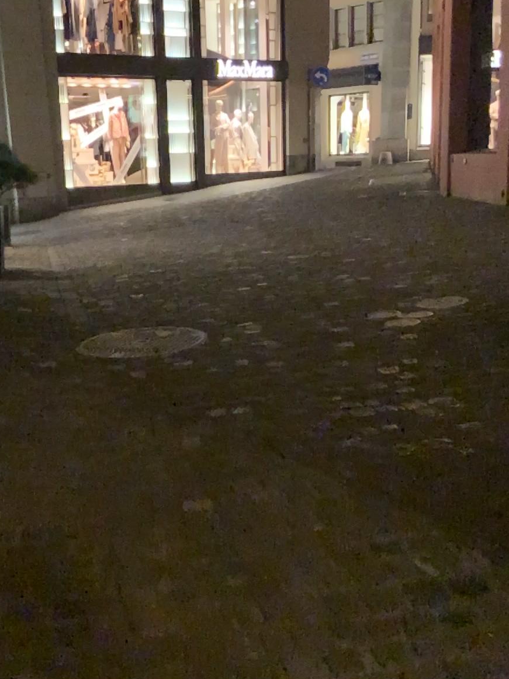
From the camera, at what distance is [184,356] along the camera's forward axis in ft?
14.8

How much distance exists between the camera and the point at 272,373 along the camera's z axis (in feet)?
13.6

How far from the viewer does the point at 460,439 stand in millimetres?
3265

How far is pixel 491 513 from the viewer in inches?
109

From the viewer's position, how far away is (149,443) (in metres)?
3.39

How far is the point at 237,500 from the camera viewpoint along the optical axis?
9.52 feet

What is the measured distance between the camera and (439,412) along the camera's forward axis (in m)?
3.52

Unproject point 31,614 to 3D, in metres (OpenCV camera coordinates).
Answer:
(-0.56, 0.69, 2.29)

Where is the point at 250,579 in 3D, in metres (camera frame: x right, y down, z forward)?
(-0.01, 0.64, 2.47)

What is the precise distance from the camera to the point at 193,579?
2.47 m

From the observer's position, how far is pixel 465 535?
2.64m
